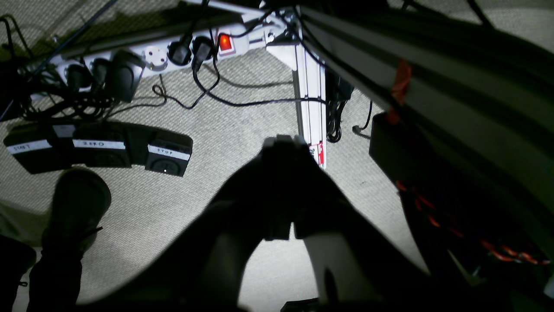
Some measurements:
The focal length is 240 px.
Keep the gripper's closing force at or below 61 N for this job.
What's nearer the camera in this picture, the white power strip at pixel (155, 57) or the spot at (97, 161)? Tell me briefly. That would be the white power strip at pixel (155, 57).
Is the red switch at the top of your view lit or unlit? The red switch is lit.
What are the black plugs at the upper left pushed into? A white power strip.
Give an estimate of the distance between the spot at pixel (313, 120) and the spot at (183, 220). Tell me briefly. Approximately 502 millimetres.
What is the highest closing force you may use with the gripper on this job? The highest closing force allowed is 61 N.
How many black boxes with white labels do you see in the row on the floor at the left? There are three labelled black boxes.
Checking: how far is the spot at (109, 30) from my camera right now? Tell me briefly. About 420 millimetres from the camera.
